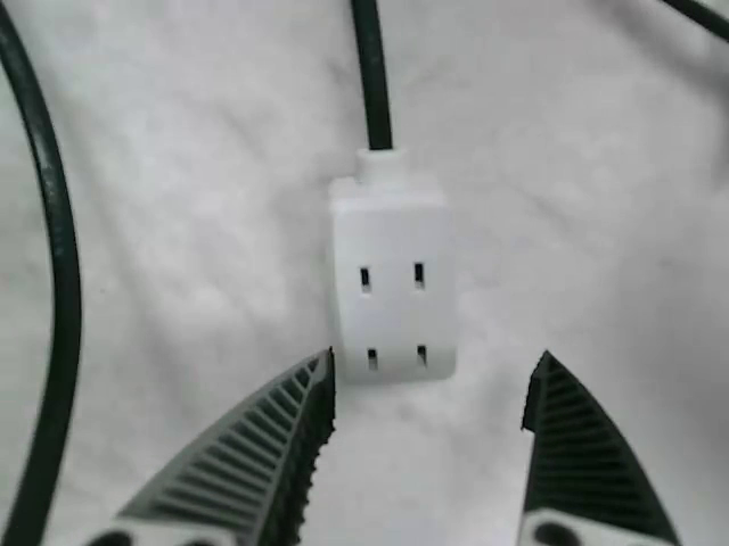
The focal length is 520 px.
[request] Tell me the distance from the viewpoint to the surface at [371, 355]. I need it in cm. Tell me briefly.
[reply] The distance from the camera to the surface at [371, 355] is 11.6 centimeters.
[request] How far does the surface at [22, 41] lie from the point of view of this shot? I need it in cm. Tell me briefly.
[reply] The surface at [22, 41] lies at roughly 10.1 centimeters from the camera.
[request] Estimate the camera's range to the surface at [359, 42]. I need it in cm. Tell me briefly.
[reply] The surface at [359, 42] sits 10.3 centimeters from the camera.
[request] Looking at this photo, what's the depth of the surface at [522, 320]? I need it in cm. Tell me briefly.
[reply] In camera coordinates, the surface at [522, 320] has a depth of 13.8 centimeters.
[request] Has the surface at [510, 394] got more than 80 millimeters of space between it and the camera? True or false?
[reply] True.
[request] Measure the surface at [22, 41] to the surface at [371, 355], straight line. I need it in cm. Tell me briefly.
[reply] distance from the surface at [22, 41] to the surface at [371, 355] is roughly 9.5 centimeters
